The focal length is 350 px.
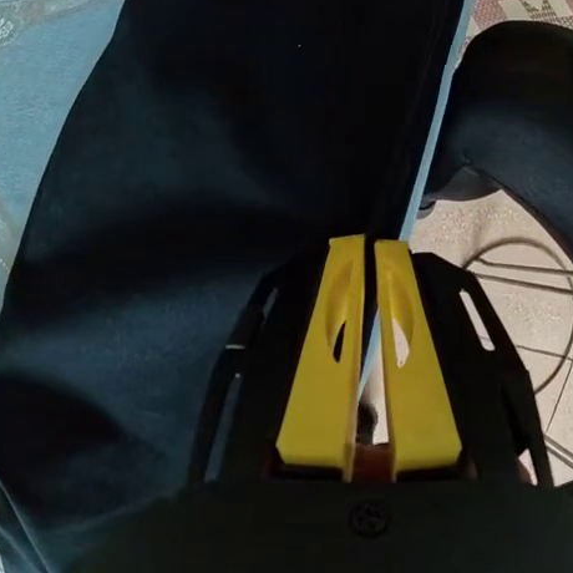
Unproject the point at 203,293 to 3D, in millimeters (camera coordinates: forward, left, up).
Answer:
(226, 53, -5)

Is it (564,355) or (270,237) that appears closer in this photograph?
(270,237)

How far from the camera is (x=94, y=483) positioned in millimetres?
245

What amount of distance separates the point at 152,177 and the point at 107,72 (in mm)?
96

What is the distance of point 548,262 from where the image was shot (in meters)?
0.788

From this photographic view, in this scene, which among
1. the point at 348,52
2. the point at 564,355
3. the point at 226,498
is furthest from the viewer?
the point at 564,355

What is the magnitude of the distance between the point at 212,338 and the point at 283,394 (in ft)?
0.519

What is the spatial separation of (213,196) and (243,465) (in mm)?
186

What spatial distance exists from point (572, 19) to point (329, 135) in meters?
1.302

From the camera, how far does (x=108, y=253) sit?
0.757 ft

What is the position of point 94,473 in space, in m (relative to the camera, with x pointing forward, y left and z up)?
(0.245, 0.162, -0.149)

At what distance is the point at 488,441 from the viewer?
0.059m

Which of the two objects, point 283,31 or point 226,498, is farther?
point 283,31

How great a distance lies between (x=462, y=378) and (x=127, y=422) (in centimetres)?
24.4

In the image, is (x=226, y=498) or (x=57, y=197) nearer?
(x=226, y=498)

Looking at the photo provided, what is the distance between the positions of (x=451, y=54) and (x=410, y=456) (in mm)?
258

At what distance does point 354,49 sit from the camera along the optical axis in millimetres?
205

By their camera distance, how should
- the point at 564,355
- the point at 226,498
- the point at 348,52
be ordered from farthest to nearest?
1. the point at 564,355
2. the point at 348,52
3. the point at 226,498

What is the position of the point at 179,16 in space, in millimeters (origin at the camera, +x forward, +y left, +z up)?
(210, 91, 193)

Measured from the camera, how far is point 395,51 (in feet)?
0.666

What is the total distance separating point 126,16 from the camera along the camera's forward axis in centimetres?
21.4

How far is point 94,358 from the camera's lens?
23.7cm

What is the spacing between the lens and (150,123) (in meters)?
0.220
